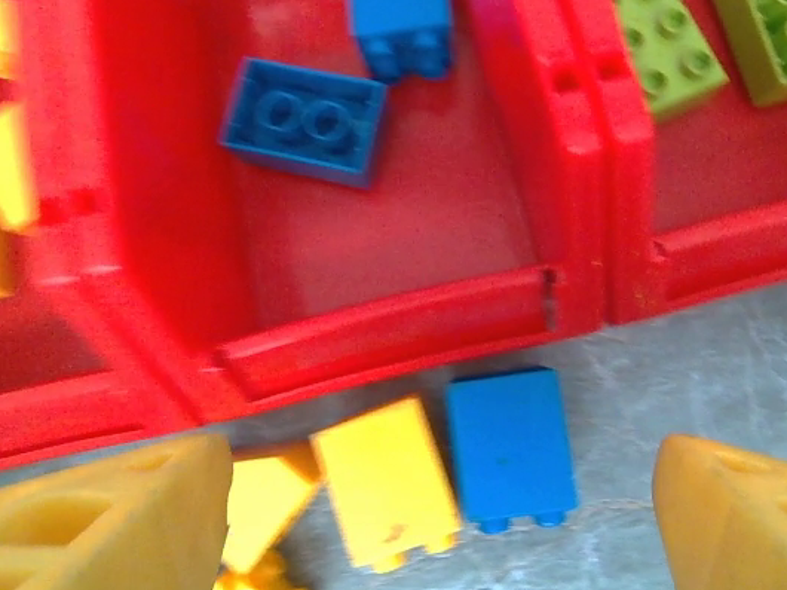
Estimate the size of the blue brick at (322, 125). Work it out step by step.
True span ~ 5.0 cm
Edge pixels: (231, 107), (378, 136)
Apparent span = sqrt((378 - 231)**2 + (136 - 107)**2) = 150 px
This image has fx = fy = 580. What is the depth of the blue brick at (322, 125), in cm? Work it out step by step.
Distance = focal length * true span / apparent span = 580 * 5.0 / 150 = 19.3 cm
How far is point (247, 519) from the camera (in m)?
0.16
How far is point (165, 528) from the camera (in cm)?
7.2
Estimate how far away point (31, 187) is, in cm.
13.3
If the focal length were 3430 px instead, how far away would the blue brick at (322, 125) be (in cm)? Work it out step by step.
Distance = focal length * true span / apparent span = 3430 * 5.0 / 150 = 114.3 cm
